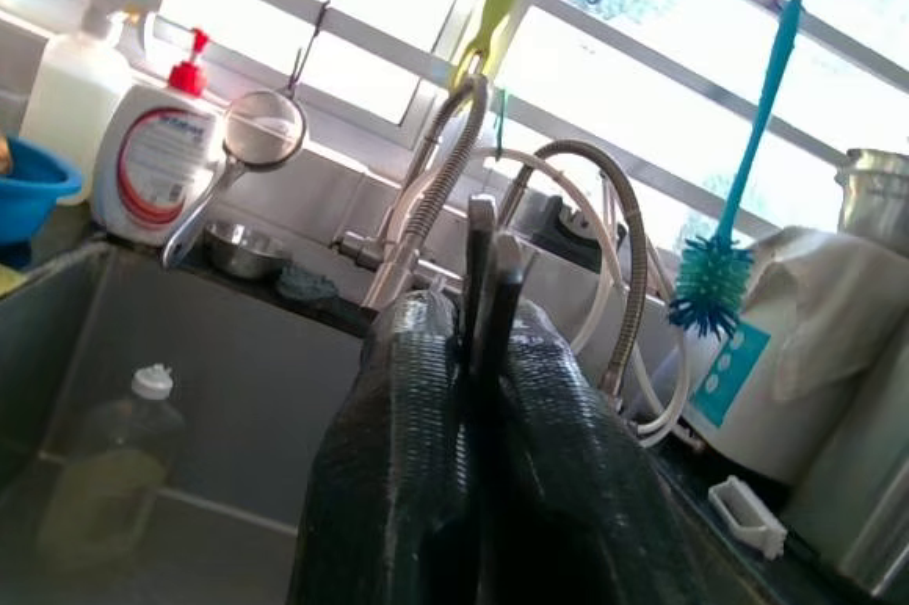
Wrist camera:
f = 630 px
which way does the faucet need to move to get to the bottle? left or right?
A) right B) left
B) left

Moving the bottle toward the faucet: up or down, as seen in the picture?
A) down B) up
B) up

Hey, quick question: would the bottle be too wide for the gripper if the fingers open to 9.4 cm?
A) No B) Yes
A) No

